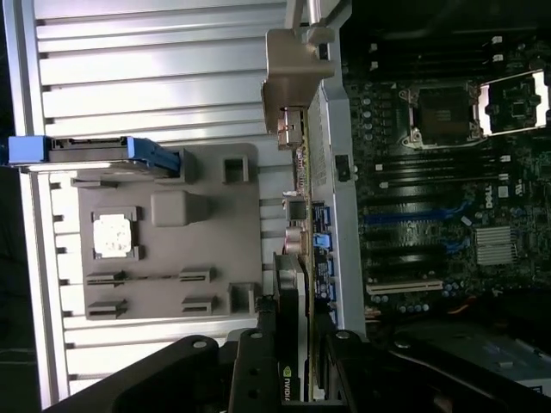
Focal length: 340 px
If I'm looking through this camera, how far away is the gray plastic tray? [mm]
411 mm.

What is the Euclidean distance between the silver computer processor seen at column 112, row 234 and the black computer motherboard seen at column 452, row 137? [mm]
414 mm.

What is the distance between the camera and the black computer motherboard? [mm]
396 mm.

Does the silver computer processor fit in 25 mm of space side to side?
No.

